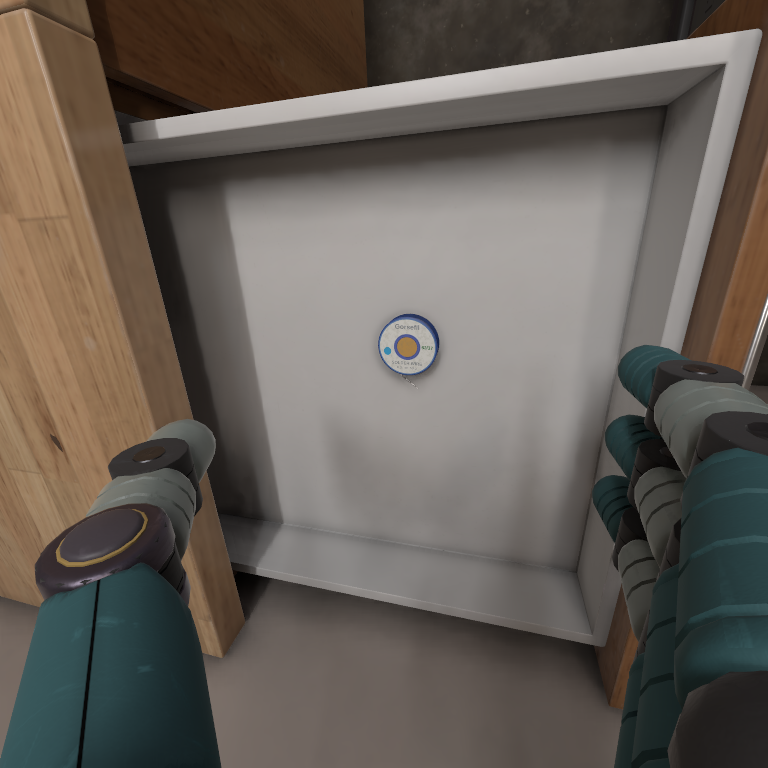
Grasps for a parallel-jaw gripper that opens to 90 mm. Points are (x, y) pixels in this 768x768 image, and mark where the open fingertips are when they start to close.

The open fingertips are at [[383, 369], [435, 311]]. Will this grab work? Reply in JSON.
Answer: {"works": true}

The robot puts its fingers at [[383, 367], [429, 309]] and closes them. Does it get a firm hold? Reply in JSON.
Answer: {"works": true}

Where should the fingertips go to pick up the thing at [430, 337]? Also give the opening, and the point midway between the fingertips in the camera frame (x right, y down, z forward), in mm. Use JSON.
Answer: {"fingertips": [[376, 318], [443, 367]], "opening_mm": 76, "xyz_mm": [24, -38, 347]}

